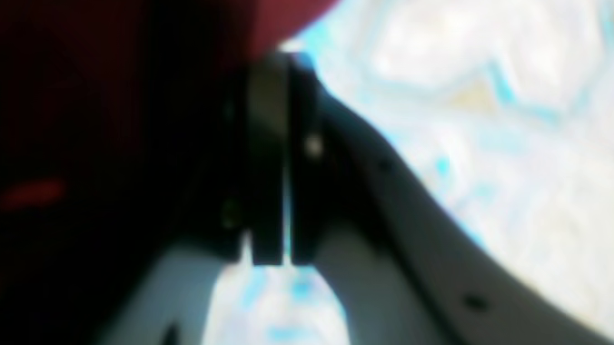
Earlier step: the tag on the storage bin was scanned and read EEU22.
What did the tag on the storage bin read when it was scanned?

The storage bin's tag read EEU22.

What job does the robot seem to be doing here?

Unclear, the view is too blurry

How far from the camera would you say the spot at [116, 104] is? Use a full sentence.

Looking through the camera, the spot at [116, 104] is about 10.3 cm away.

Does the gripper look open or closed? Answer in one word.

Closed

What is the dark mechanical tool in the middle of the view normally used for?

Grasping and moving things

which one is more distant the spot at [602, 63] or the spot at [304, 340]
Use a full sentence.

Looking at the spot at [602, 63] and the spot at [304, 340], the one further back is the spot at [304, 340].

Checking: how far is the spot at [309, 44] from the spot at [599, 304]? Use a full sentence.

distance from the spot at [309, 44] to the spot at [599, 304] is roughly 17.4 cm

